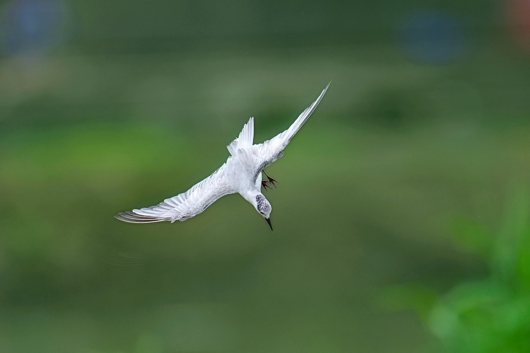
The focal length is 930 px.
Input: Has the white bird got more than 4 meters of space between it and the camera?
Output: Nope.
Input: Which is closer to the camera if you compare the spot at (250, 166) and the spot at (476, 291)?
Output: The spot at (250, 166).
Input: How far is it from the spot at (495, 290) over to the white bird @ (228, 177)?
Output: ~0.85 meters.
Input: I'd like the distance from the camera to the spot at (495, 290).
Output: ~2.49 meters.
